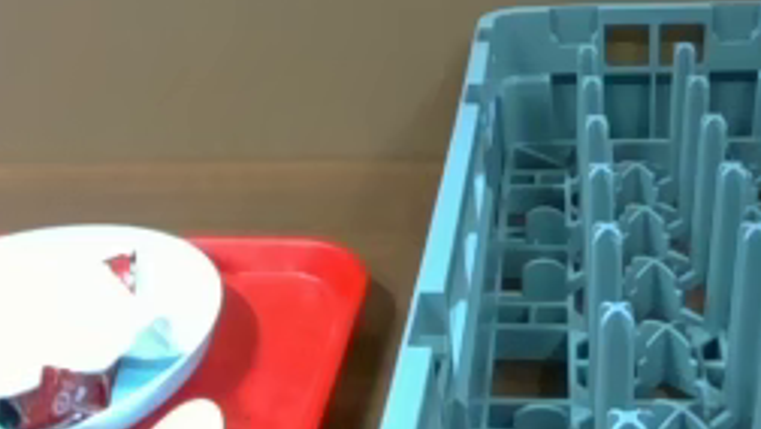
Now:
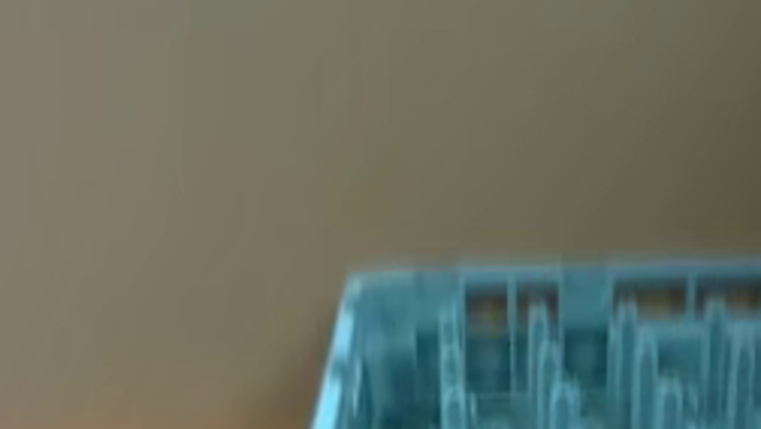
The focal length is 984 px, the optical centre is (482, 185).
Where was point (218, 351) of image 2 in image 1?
[348, 90]
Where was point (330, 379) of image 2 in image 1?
[465, 107]
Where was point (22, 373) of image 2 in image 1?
[158, 109]
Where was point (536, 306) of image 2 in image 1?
[681, 44]
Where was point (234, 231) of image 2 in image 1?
out of view
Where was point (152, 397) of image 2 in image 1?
[284, 136]
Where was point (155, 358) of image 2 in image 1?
[285, 96]
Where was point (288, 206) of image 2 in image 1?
out of view
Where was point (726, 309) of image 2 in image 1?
out of view
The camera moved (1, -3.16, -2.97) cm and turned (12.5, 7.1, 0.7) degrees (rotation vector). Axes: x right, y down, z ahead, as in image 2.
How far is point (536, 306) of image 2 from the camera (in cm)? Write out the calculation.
Match in image 1: (681, 44)
Lens distortion: small
With the camera's turn undone = (681, 44) rotated by (-12.5, -7.1, -0.7) degrees = (555, 259)
Parallax in y = 259 − 306 = -47 px
Pixels from centre = 259 − 185 = 74 px
Depth = (focal length × move down − pixels from centre × move ahead) ÷ parallax = (984 × (-3.16) − 74 × (-2.97)) ÷ (-47) = (-3109.44 − (-219.78)) ÷ (-47) = -2889.66 ÷ (-47) = 61.5 cm
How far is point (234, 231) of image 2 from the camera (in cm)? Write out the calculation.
Match in image 1: out of view, so can't triangulate
Estimated depth ≈ 61.1 cm
